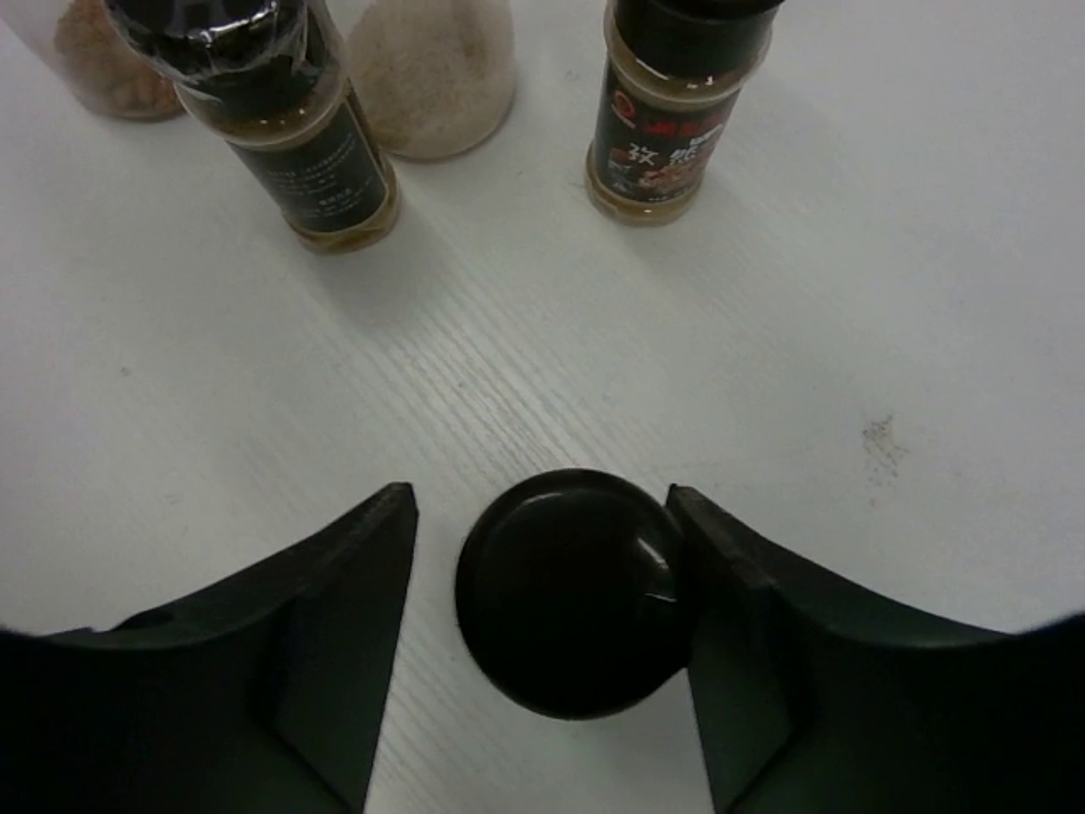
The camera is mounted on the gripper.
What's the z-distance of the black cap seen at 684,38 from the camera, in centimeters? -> 13.8 cm
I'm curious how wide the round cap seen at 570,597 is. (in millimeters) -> 37 mm
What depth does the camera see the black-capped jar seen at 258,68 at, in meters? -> 0.133 m
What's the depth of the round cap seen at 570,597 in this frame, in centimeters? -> 10.6 cm
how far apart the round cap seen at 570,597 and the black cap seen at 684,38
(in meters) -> 0.115 m
